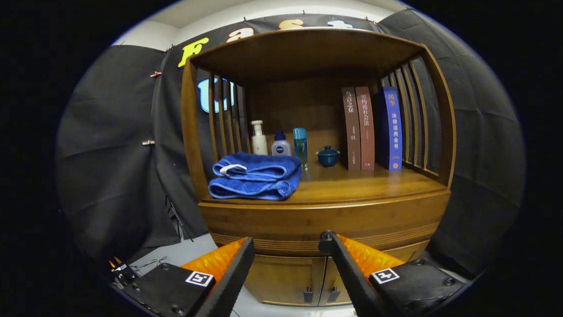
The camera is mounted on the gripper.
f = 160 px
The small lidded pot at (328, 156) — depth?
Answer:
About 18.9 inches.
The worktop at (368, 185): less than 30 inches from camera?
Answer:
Yes.
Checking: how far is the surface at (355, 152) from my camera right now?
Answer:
About 16.4 inches.
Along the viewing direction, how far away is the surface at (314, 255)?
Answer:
About 10.4 inches.
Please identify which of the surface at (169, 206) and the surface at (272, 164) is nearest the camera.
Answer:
The surface at (272, 164).
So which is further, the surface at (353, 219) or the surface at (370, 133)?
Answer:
The surface at (370, 133).
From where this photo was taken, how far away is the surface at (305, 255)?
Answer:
About 10.6 inches.
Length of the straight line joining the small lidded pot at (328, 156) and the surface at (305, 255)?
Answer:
About 12.8 inches.
